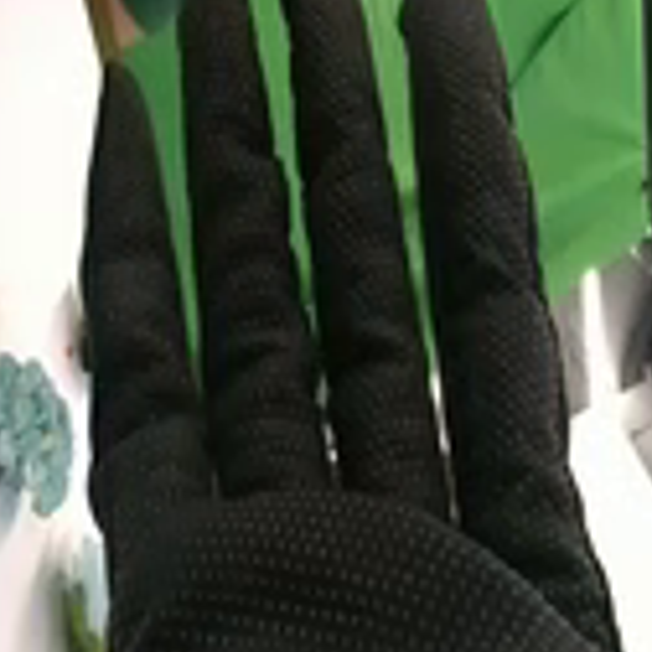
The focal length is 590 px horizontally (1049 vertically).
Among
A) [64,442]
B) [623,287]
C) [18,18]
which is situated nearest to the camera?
[64,442]

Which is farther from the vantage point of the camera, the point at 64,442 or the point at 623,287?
the point at 623,287

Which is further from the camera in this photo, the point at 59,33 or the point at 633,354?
the point at 633,354

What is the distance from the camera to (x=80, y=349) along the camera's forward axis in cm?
32.6

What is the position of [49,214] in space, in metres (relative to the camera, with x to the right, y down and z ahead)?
(-0.150, -0.034, 0.314)

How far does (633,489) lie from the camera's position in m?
3.116

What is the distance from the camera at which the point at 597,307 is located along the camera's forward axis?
10.761ft

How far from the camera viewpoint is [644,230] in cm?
138.6

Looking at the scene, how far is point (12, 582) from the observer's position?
23.9 cm

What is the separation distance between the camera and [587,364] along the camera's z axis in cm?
334.8

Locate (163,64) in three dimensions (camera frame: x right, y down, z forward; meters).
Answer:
(-0.356, -0.323, 1.260)

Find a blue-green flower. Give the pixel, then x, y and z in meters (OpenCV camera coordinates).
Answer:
(18,426), at (-0.119, 0.022, 0.226)

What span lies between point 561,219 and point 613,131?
0.159m

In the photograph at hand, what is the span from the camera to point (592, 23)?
4.125 feet

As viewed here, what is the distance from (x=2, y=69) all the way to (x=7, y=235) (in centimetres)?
5.2

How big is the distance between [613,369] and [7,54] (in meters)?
3.556

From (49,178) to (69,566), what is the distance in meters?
0.119

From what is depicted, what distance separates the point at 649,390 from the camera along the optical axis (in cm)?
337.1
